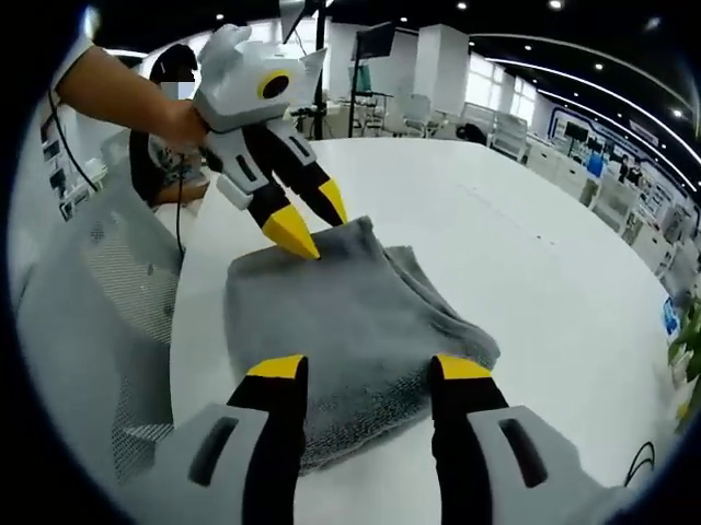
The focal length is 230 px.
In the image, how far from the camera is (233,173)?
5.49 inches

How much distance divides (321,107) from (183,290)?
90.0 cm

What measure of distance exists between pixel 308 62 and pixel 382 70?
13.077 feet

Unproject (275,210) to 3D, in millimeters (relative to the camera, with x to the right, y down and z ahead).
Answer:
(-60, -33, 154)

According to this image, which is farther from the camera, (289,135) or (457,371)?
(289,135)

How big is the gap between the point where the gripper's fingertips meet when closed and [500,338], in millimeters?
163

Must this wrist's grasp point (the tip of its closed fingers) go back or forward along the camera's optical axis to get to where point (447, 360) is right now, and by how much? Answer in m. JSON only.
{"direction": "back", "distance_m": 0.028}

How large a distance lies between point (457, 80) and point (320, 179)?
15.903 feet

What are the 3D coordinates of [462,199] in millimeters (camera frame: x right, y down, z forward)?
(217, -123, 449)

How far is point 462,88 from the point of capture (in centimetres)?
331.7

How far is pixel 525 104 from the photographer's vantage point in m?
3.930

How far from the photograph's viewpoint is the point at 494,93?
3.884 m

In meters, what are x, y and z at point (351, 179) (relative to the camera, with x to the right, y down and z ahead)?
(-0.021, -0.167, 0.481)

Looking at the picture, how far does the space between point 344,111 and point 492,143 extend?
1.789m

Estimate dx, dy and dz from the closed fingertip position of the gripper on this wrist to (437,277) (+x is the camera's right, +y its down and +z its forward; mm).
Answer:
(83, -31, 147)

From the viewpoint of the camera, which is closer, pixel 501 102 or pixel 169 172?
pixel 169 172

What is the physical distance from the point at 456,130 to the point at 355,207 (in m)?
2.648

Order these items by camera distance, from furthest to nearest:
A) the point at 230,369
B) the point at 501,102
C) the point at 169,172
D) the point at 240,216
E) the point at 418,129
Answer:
1. the point at 501,102
2. the point at 418,129
3. the point at 169,172
4. the point at 240,216
5. the point at 230,369

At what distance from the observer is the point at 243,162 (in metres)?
0.147

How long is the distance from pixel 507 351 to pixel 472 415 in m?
0.190

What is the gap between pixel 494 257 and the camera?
309 millimetres

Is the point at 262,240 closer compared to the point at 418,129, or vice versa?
the point at 262,240

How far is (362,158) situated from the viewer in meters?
0.607

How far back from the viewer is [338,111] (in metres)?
1.937

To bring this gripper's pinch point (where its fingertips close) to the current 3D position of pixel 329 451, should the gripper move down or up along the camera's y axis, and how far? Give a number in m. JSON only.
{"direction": "down", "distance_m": 0.072}

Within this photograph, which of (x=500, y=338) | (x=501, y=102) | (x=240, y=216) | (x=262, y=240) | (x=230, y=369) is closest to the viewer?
(x=230, y=369)

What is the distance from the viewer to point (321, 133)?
3.093 ft
